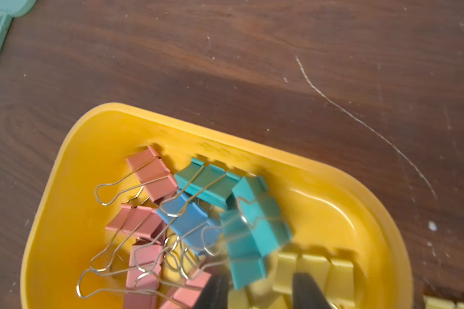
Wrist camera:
Q1. To point directly at the thin pale scratch at pixel column 315, row 88, which way does the arm need to shift in the wrist camera view, upward or downward?
A1. Up

Q2. How far in front of the tool tip does the teal binder clip at pixel column 204, row 179 sit along the approach axis, ignoring sideways offset?
A2. About 0.114 metres

Q3. From the tips of the fingers, how far forward along the approach axis is the thin pale scratch at pixel column 315, row 88?
A3. About 0.143 metres

Q4. What's the forward offset of the yellow box at pixel column 335, row 213 from the fingertips along the tool axis?
A4. About 0.080 metres

